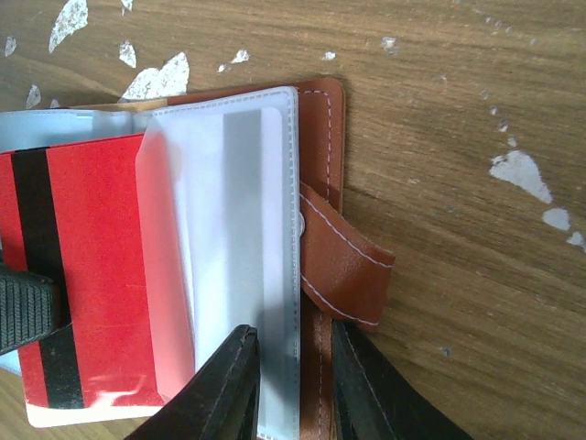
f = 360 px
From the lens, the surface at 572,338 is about 7.5 centimeters away.
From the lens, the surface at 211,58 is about 10.9 centimeters away.
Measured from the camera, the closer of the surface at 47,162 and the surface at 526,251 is the surface at 526,251.
